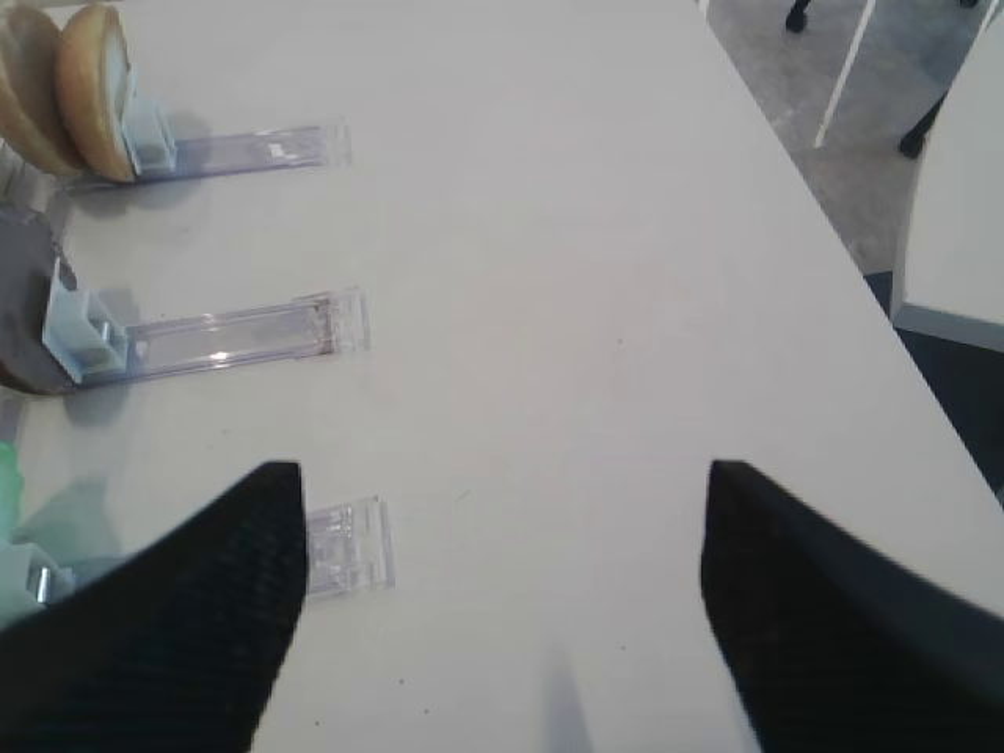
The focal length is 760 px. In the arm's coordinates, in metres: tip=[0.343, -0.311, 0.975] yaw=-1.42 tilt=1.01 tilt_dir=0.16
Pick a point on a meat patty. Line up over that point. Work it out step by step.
Meat patty: at (24, 314)
Where the gripper would land: (510, 726)
Error right in the image ≈ -0.178 m
Error up in the image ≈ 0.128 m
Image right, in the arm's axes = (cos(yaw), sin(yaw)) = (cos(-1.42), sin(-1.42)) = (0.150, -0.989)
Image up, in the arm's axes = (-sin(yaw), cos(yaw)) = (0.989, 0.150)
Move = error right × image right + error up × image up = -0.178 × (0.150, -0.989) + 0.128 × (0.989, 0.150) = (0.100, 0.195) m
Goal = tip + move = (0.343, -0.311) + (0.100, 0.195) = (0.443, -0.116) m
Distance to move = √(0.100² + 0.195²) = 0.219 m
Already lined up (within 0.02 m)? 0.219 ≥ 0.02, so no
